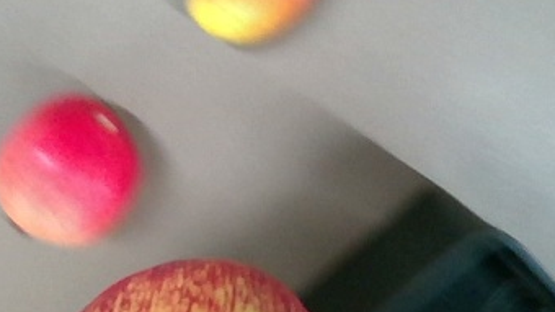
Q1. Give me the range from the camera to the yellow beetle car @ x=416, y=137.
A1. I can't tell, because I don't see any yellow beetle car.

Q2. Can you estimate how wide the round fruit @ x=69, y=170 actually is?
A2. Maybe 78 mm.

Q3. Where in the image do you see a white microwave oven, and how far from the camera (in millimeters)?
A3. I can't spot any white microwave oven.

